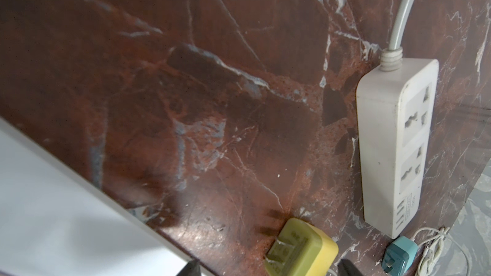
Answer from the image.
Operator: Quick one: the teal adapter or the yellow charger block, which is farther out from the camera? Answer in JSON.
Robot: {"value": "teal adapter"}
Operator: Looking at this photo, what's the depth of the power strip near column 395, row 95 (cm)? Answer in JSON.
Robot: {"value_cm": 12.9}
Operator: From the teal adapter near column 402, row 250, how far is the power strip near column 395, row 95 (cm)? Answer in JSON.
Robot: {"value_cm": 25.7}
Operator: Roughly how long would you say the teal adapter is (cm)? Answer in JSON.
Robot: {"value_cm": 5.9}
